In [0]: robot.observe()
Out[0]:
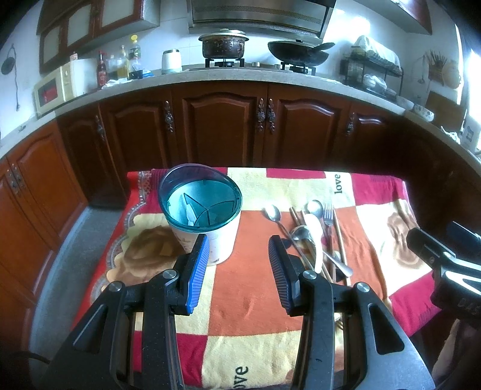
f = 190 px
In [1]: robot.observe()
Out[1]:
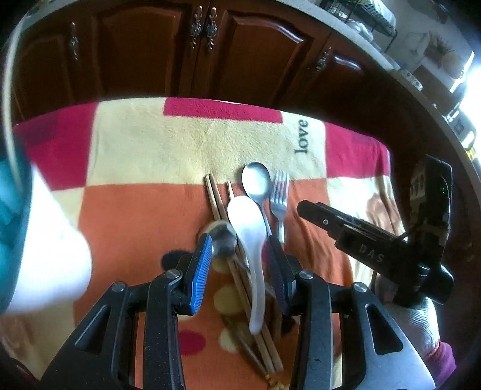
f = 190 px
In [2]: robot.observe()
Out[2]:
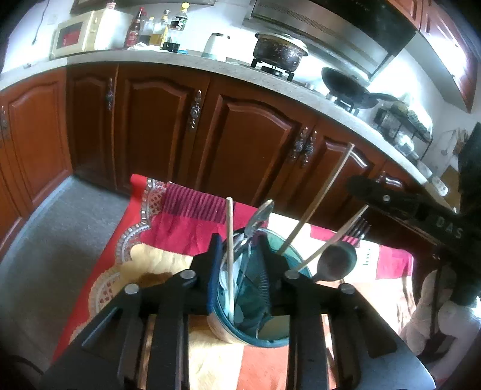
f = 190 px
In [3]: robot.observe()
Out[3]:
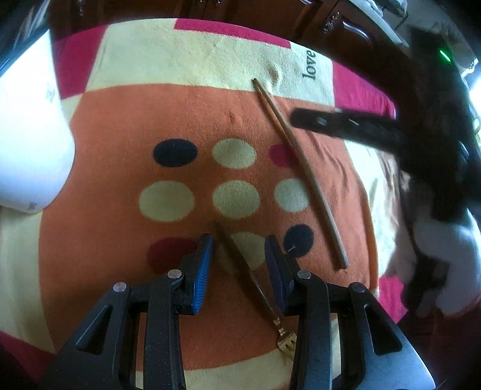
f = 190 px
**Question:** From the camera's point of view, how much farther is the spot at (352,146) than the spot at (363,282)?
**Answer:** 2.9 in

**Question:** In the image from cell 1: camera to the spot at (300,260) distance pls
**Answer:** 8.0 in

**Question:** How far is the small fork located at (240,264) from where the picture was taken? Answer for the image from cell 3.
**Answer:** 5.0 in

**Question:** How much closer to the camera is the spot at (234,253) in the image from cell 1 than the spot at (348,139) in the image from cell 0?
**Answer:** 23.9 in

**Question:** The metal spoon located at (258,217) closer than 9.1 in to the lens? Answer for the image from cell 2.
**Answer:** yes

